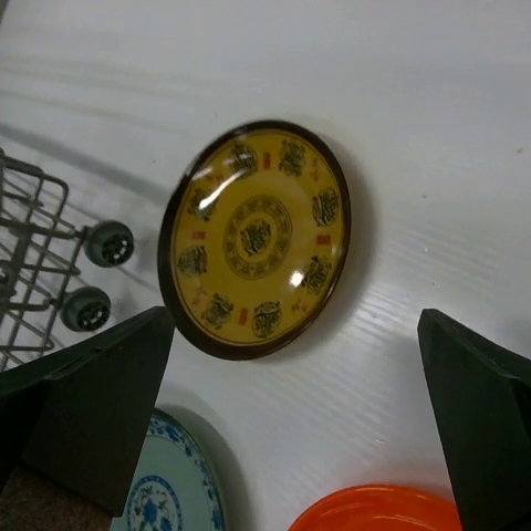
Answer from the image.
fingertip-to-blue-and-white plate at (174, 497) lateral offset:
left: 8.2 centimeters
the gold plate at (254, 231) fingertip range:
13.9 centimeters
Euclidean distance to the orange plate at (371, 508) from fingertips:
11.5 centimeters
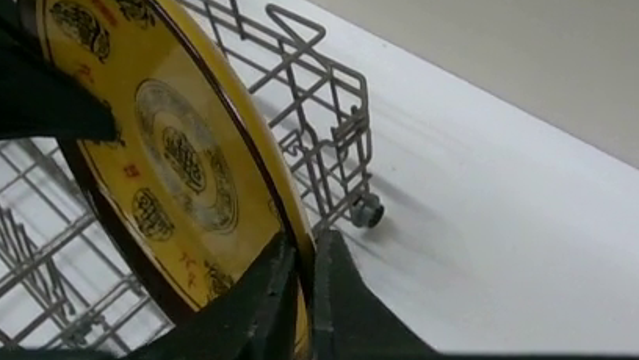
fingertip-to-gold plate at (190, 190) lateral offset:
left: 4.3 centimeters
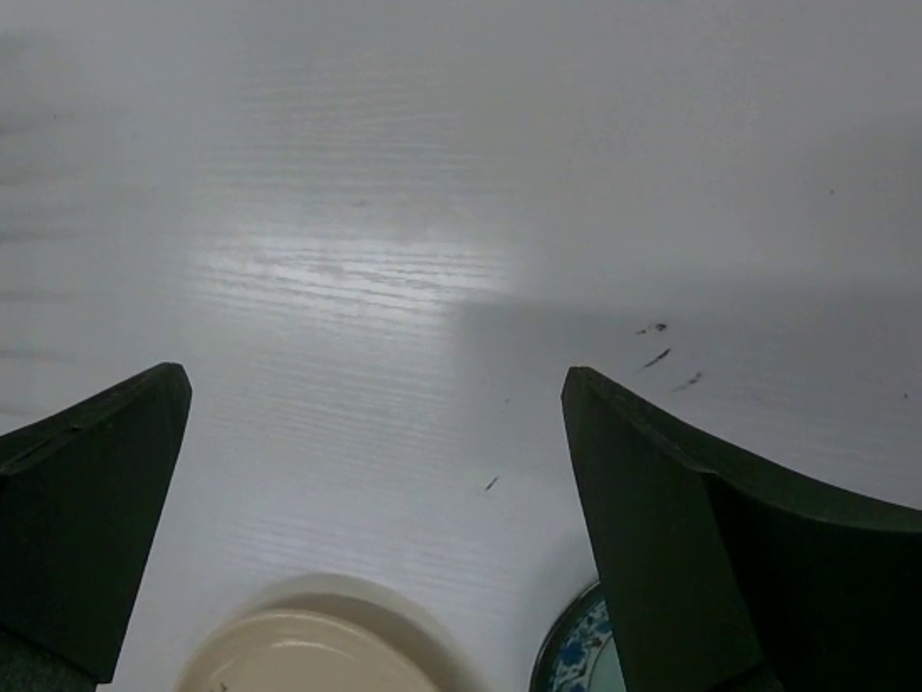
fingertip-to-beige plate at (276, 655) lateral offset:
left: 4.8 centimeters
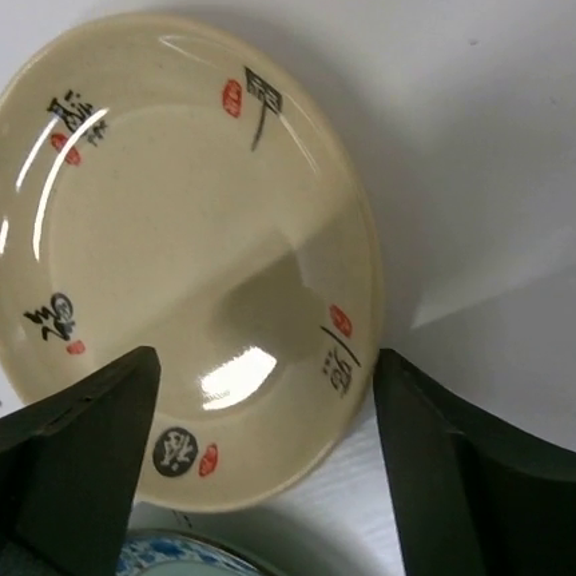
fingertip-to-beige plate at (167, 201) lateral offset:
left: 3.2 centimeters
